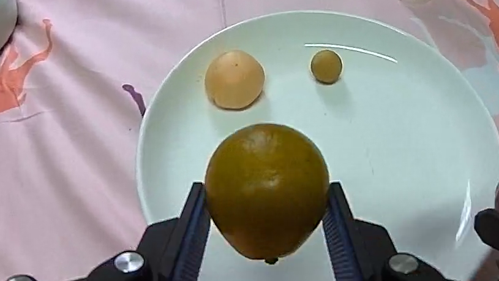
If the box drawn around the small yellow-green fruit @ (326, 65) is expanded until it covers the pale orange fruit @ (234, 79) too, which vertical edge of the box stays where it was, the left or right one? Return JSON.
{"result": "right"}
Using pixel coordinates with the origin at the top-left corner, does the small yellow-green fruit @ (326, 65) have a smaller x value than the pale orange fruit @ (234, 79)? Return JSON.
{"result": "no"}
If I tell someone to run a cable straight from the camera to one object, which needs less cable, the small yellow-green fruit @ (326, 65) or the green-brown round fruit @ (266, 189)? Return JSON.
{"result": "the green-brown round fruit"}
If the two objects were slid sideways until they lined up along the camera's line of sight, which would block the other from view, the green-brown round fruit @ (266, 189) or the small yellow-green fruit @ (326, 65)? Return JSON.
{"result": "the green-brown round fruit"}
If you read the photo like a line of English text, does the white plate @ (418, 148) come after or before the middle? Return JSON.
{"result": "after"}
If the photo is trimmed a little at a time from the top, which of the green-brown round fruit @ (266, 189) or the pale orange fruit @ (234, 79) gets cut off first? Return JSON.
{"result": "the pale orange fruit"}
